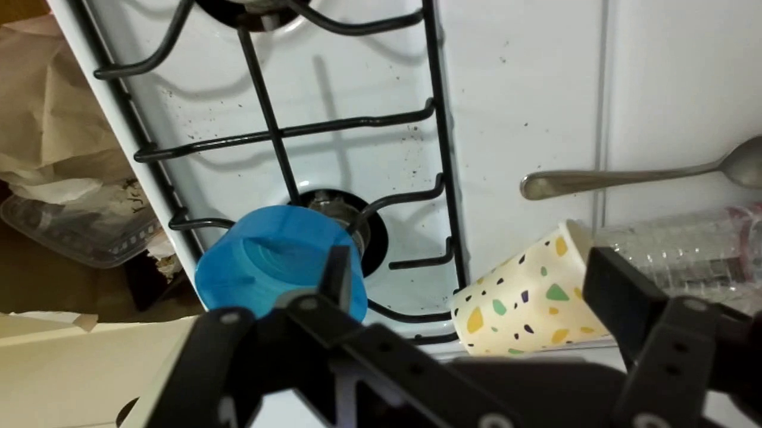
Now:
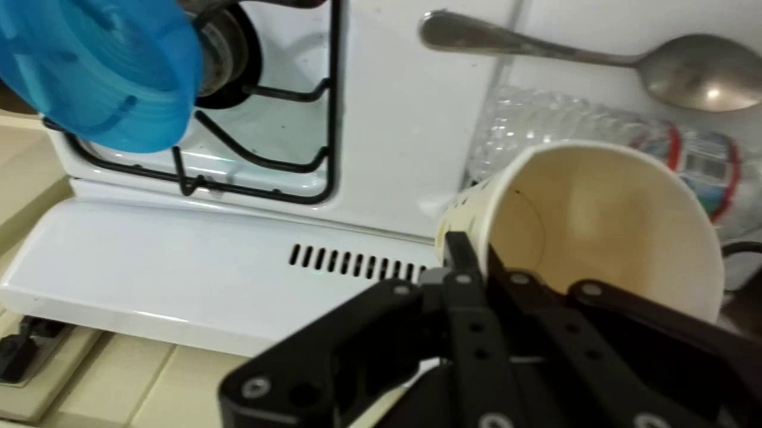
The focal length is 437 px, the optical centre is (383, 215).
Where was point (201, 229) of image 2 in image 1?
hidden
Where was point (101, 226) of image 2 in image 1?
[274, 405]
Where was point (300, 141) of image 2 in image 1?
[429, 289]
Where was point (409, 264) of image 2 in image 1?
hidden
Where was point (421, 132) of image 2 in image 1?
hidden
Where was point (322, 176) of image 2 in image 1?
hidden
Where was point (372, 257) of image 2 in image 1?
hidden
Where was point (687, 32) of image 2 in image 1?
[756, 133]
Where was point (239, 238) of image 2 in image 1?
hidden
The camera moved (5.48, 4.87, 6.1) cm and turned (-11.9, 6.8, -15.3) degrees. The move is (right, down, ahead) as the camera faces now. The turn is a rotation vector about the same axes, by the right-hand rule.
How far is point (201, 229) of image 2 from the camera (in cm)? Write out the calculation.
Match in image 1: hidden, so can't triangulate
Estimated depth ≈ 39.3 cm
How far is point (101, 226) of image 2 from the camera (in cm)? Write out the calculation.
Match in image 1: (274, 405)
Lens distortion: small
Corrected for the turn = (274, 405) rotated by (11.9, -6.8, 15.3) degrees = (191, 270)
Disparity in x = 191 - 101 = 90 px
Pixels from centre = 191 - 383 = -192 px
Depth = (focal length · move right - pixels from centre · move ahead) / disparity = (437 · 5.48 - (-192) · 6.1) / 90 = (2394.76 - (-1171.2)) / 90 = 3565.96 / 90 = 39.6 cm
